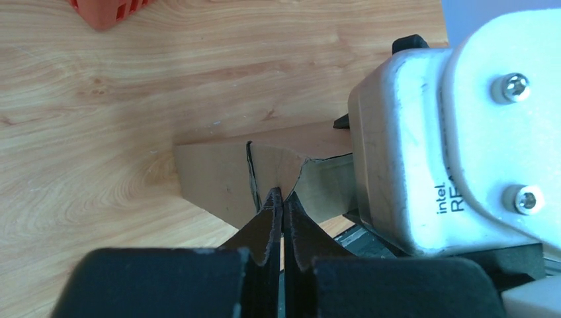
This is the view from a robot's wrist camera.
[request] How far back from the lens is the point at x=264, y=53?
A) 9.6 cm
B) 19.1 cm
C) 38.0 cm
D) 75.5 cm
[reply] C
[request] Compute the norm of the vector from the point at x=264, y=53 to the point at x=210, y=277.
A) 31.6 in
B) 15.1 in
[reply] B
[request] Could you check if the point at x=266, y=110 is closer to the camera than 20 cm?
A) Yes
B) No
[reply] B
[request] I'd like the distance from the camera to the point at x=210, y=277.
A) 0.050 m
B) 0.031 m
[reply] B
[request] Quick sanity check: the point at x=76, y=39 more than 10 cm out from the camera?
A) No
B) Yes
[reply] B
